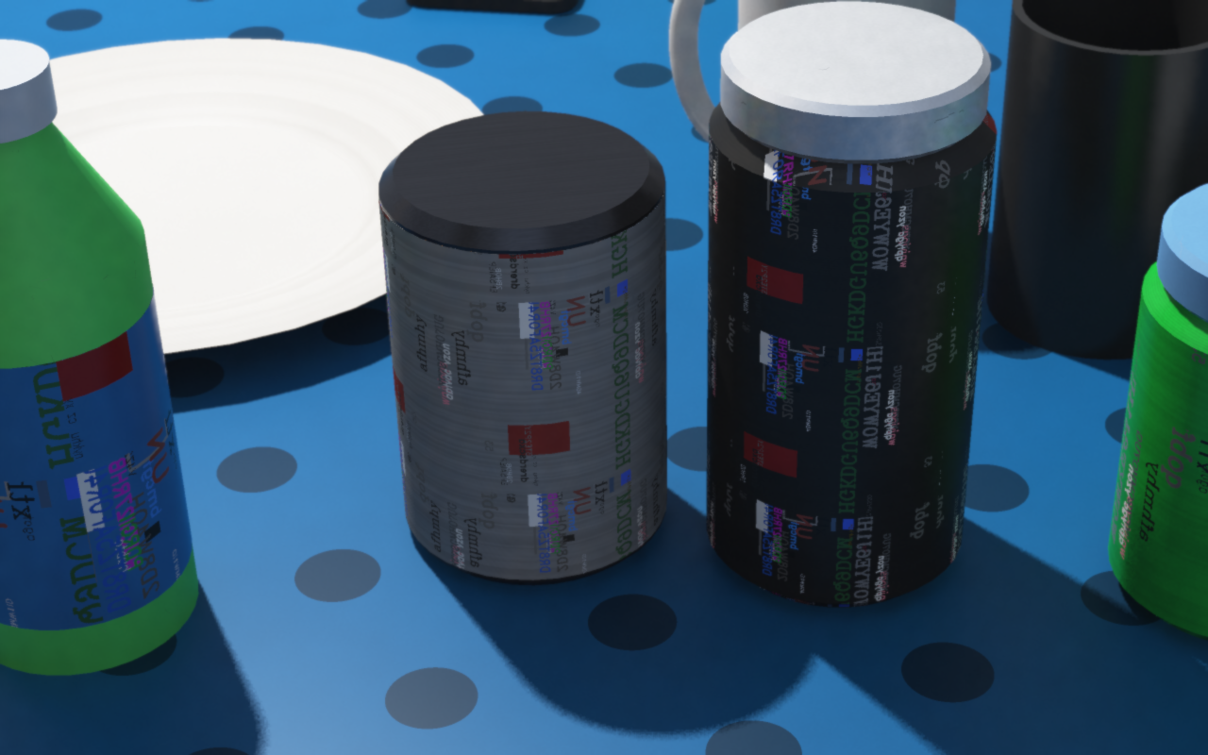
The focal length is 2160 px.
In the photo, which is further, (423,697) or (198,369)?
(198,369)

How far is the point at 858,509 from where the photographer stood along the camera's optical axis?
0.552m

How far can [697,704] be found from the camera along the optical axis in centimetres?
54.5

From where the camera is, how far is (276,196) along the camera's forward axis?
77.3cm

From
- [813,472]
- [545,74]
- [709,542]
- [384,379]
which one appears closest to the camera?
[813,472]

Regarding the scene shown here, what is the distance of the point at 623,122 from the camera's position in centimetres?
82.7

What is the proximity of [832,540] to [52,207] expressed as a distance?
211mm

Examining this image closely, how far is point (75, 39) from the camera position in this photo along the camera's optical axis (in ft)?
2.967

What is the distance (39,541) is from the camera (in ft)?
1.758

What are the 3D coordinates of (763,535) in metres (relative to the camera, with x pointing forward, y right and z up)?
(0.565, 0.042, -0.041)

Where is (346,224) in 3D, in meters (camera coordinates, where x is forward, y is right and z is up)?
(0.754, -0.090, 0.053)

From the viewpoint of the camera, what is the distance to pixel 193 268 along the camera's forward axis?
73.0 cm

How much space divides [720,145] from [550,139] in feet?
0.204

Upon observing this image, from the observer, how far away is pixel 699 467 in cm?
63.2

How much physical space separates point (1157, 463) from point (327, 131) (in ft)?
1.243

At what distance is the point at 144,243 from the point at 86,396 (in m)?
0.040

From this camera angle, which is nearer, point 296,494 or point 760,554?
point 760,554

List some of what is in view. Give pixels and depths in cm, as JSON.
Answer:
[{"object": "jar", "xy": [845, 297], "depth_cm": 51.8}]
